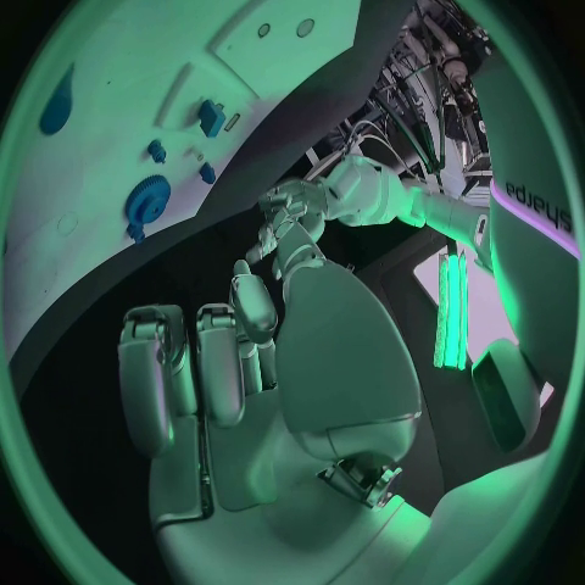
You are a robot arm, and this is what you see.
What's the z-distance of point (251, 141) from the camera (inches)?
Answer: about 9.5 inches
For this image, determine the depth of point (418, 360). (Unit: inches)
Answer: about 49.3 inches
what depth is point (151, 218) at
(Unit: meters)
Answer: about 0.153 meters
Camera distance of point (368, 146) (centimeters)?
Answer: about 108.2 centimeters
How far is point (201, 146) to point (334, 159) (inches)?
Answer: about 56.0 inches
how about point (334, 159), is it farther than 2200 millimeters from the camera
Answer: nope
